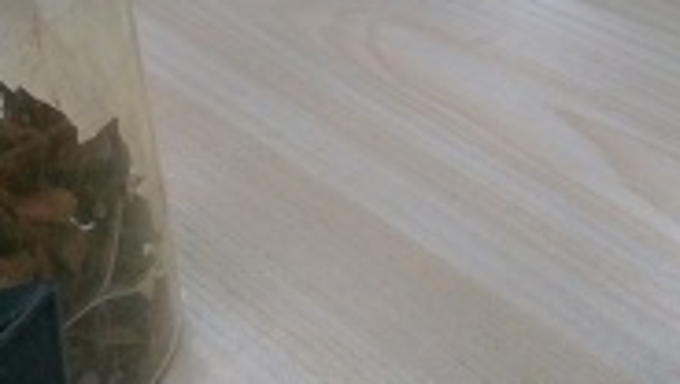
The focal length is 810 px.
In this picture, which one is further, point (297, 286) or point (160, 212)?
point (297, 286)

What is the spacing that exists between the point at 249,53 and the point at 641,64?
118 millimetres

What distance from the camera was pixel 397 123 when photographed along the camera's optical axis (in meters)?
0.219

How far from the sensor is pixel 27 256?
4.51 inches

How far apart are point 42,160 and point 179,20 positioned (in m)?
0.161

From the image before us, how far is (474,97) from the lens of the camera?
0.753 ft

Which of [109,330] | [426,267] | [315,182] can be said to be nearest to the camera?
[109,330]

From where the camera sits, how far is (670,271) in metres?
0.176

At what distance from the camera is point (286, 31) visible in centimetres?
25.8

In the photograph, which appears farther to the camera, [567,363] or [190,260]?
[190,260]

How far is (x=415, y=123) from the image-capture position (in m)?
0.219

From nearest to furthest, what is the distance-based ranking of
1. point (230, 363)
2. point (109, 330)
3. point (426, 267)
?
point (109, 330) < point (230, 363) < point (426, 267)

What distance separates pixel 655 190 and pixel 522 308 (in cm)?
5.6

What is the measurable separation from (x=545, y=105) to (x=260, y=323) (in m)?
0.109

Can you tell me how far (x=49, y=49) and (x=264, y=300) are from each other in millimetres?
79

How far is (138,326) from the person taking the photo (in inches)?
5.51

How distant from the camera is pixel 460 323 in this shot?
0.164 m

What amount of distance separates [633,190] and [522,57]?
2.57 inches

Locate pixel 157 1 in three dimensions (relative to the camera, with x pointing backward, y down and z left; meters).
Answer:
(-0.271, -0.062, 0.060)

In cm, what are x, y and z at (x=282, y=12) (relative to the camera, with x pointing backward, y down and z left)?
(-26.7, -5.8, 1.8)

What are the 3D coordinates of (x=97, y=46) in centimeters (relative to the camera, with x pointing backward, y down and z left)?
(-11.2, -2.0, 3.3)

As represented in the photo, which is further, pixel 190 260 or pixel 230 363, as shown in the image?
pixel 190 260

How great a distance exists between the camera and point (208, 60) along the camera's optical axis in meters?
0.243
